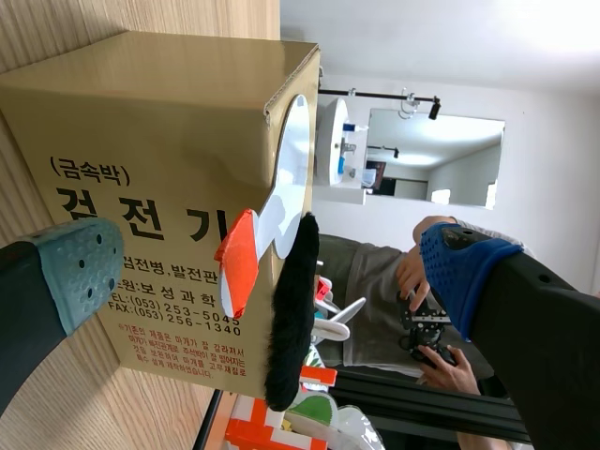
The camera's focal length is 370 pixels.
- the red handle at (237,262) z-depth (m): 0.095
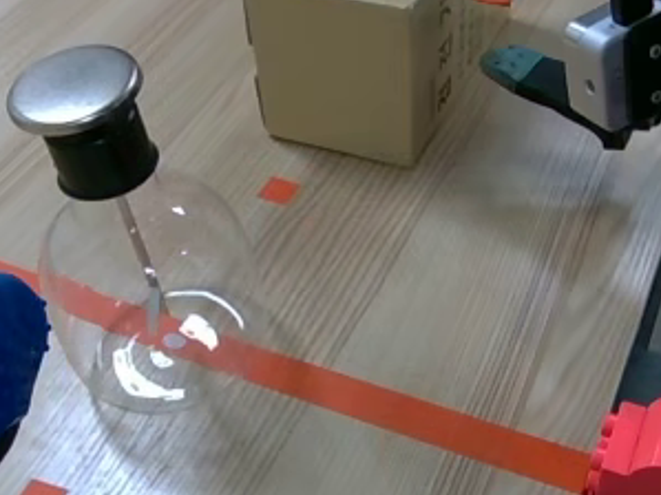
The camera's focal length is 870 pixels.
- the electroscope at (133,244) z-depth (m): 0.347
